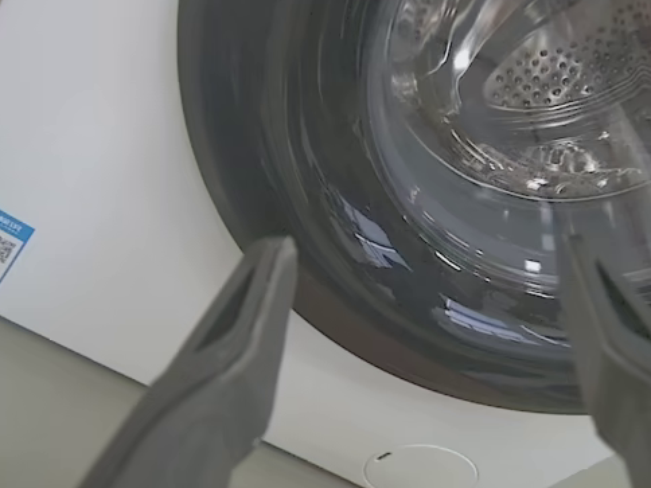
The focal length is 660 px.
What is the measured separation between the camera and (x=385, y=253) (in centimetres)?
41.6

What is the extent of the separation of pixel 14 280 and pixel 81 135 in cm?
14.2

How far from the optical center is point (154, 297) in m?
0.489

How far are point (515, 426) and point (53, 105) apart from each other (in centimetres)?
41.7

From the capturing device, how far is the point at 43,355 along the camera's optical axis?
54.3 cm

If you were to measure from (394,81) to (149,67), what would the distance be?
13.7 cm

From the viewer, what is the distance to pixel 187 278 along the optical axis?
473mm

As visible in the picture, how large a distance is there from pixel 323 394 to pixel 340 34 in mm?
298

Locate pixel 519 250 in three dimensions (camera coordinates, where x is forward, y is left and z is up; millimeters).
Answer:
(431, -130, -6)

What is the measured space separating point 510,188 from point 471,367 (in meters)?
0.123

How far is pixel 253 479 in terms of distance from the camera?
574 mm

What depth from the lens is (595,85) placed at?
14.95 inches

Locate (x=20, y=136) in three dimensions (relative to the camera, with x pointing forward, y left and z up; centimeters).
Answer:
(41.6, 18.2, 6.6)

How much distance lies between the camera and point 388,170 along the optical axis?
398 millimetres

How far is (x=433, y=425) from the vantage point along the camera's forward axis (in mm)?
548

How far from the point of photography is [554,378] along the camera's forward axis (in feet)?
1.433

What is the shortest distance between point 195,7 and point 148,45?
0.054 meters

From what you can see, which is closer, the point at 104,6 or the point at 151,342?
the point at 104,6

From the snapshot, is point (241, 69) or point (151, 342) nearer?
point (241, 69)

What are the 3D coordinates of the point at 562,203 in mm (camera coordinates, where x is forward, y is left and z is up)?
(428, -160, 26)
